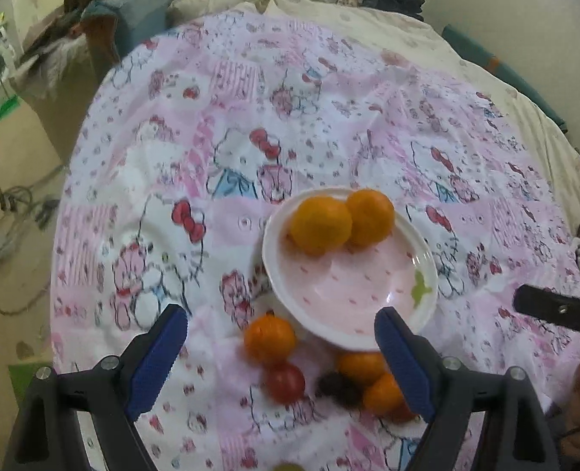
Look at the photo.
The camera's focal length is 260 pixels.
Which is nearer to us in this shot, pixel (339, 359) or pixel (423, 253)? Pixel (339, 359).
What's the distance to pixel (106, 381) from the camera position? A rough figure will do. 0.05 metres.
please estimate depth for pixel (315, 248)
A rough figure will do. 0.26 metres.
Can you tell how far pixel (464, 288) is from the camera? A rough figure will do. 0.28 metres.
Tell me the distance from the viewpoint to pixel (120, 107). A rough figure will do. 0.28 metres.
How far does the camera sit from pixel (288, 142)? A rough figure will do. 0.35 metres.
